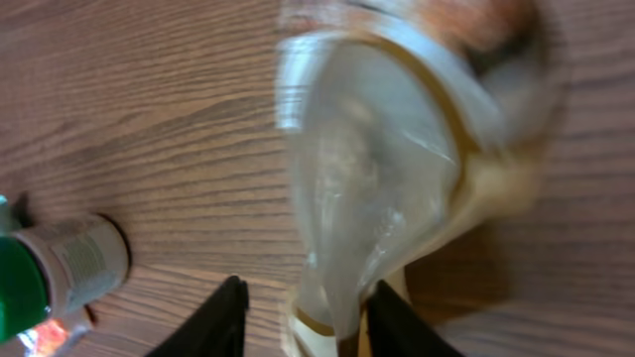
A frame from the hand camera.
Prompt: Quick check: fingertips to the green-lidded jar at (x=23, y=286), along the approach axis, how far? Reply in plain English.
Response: Depth-wise, along the approach, the green-lidded jar at (x=23, y=286) lies in front of the fingers by 3.2 inches.

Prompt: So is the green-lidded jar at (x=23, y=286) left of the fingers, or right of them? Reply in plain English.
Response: In the photo, the green-lidded jar at (x=23, y=286) is found to the left of the gripper.

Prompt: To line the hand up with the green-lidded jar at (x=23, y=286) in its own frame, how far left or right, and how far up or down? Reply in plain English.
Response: To center the green-lidded jar at (x=23, y=286) on the tool axis, the gripper moves 7.2 inches left and 2.9 inches down.

